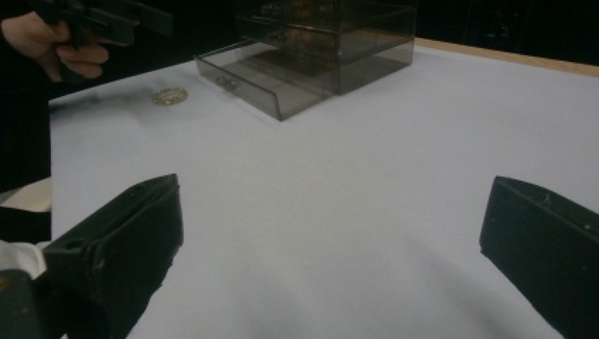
- What's the range from the camera to pixel [75, 197] (metres)?
= 0.253
- What's the range from the camera to pixel [194, 96] (metres)?
= 0.399
- What's the range from the camera to pixel [134, 147] (metres)?
= 0.309
